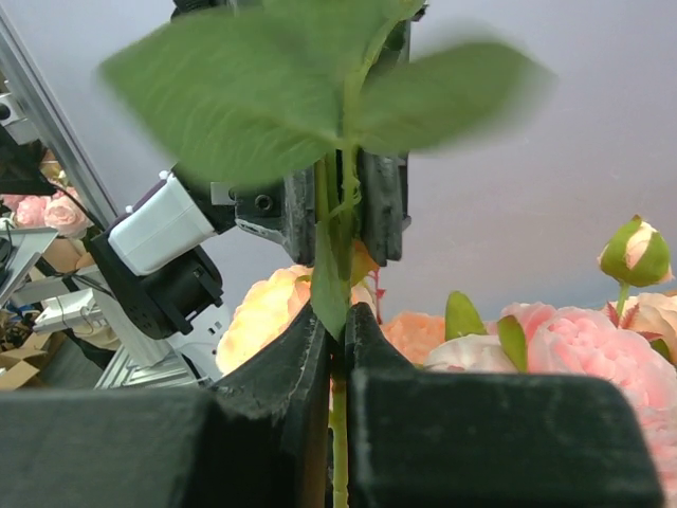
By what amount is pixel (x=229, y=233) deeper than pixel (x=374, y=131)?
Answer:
66.4 centimeters
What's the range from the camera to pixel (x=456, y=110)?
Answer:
11.1 centimeters
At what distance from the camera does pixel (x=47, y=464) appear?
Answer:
3.2 centimeters
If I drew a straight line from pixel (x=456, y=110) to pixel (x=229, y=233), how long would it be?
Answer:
69.6 centimeters
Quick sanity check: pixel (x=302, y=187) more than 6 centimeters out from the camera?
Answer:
yep
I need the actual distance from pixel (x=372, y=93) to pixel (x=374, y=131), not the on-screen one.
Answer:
1.0 centimeters
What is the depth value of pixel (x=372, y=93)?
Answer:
11.1 centimeters
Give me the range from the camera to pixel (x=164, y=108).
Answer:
9.8 centimeters
